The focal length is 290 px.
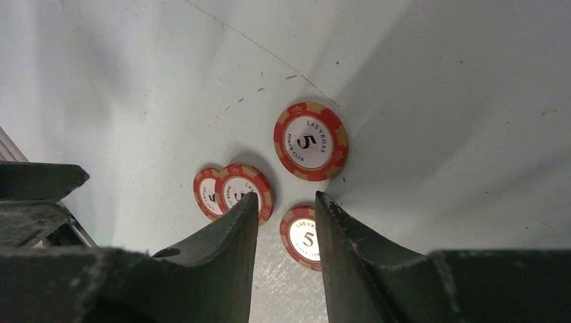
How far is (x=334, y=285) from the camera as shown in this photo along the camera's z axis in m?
0.090

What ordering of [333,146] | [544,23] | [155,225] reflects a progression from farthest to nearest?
[155,225] > [333,146] > [544,23]

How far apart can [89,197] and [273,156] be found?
248mm

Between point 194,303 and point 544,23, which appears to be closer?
point 194,303

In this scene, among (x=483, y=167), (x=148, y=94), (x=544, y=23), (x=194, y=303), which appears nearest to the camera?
(x=194, y=303)

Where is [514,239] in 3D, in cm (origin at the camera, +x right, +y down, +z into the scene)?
(8.7, 3.0, 11.0)

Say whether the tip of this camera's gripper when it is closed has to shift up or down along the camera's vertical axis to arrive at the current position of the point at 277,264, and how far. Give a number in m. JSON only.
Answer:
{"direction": "down", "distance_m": 0.048}

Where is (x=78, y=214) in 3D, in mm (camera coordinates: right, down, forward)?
(-243, 60, 333)

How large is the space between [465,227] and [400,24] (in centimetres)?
8.5

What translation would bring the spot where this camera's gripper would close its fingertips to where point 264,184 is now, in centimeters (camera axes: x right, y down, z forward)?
(-1.3, -0.5, 1.2)

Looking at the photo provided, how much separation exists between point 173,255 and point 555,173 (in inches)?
4.87

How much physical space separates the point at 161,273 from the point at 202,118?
0.148 meters

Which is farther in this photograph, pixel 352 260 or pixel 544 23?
pixel 544 23

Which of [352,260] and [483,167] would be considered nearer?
[352,260]

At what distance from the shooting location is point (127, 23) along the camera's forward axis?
0.187 m

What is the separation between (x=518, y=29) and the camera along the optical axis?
91 millimetres

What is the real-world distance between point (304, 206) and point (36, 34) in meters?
0.288

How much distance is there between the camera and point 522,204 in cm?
10.5

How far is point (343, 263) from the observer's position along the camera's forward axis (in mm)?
73

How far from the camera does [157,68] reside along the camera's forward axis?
0.609 ft

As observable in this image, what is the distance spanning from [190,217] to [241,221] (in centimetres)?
13.2

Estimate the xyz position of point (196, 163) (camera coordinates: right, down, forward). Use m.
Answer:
(-0.061, 0.000, 0.194)

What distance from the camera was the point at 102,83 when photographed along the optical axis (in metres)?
0.224

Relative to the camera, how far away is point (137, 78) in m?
0.199

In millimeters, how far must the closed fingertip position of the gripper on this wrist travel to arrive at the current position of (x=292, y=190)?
10

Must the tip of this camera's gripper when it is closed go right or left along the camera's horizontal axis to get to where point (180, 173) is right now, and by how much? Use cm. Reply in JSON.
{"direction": "left", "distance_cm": 7.6}

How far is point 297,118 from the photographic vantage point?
140mm
